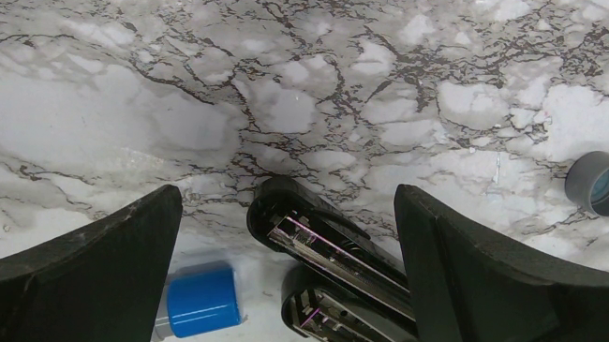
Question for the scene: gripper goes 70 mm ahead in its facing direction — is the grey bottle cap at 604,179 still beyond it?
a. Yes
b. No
b. No
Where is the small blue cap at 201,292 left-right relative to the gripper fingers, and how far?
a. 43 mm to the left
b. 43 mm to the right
a. 43 mm to the left
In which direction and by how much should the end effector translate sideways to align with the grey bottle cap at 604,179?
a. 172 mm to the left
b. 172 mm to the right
b. 172 mm to the right
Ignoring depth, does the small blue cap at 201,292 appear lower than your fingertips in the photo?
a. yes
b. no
a. yes
